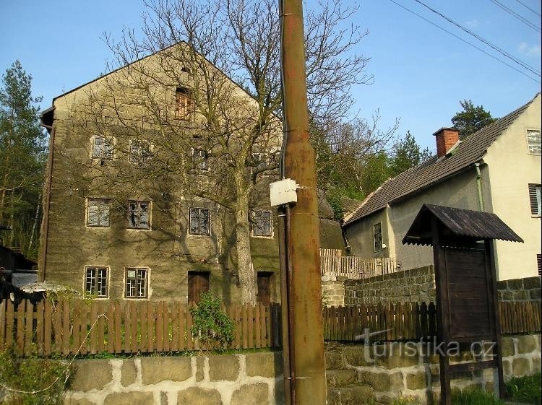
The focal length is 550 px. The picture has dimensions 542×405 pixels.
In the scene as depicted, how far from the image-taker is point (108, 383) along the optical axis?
23.3 ft

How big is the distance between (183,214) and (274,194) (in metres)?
20.0

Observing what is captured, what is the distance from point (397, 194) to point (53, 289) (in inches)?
607

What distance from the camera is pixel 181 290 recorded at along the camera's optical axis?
79.7ft

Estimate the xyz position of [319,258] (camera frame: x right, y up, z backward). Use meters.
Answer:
(0.44, -0.52, -5.06)

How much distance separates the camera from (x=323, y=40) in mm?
16406

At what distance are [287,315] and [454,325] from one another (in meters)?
3.42

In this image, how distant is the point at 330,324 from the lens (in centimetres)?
964

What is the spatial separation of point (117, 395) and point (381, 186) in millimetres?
25511

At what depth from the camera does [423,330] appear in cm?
830

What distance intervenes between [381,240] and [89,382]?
68.7 feet

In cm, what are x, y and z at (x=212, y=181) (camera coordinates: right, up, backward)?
(-245, 88, -2305)

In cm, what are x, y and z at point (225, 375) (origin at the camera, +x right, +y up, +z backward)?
(-63, -241, -761)

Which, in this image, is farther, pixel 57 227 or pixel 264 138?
pixel 57 227

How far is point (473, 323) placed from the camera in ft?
25.4

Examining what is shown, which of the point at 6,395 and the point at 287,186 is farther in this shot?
the point at 6,395

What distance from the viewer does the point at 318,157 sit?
17219 mm

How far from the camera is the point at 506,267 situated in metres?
18.5

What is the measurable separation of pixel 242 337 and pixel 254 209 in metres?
15.5

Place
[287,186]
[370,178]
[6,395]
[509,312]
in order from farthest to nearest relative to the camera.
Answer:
1. [370,178]
2. [509,312]
3. [6,395]
4. [287,186]

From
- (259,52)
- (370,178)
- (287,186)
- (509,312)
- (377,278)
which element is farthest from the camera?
(370,178)

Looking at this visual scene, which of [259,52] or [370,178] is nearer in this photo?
[259,52]

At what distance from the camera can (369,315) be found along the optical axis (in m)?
8.83
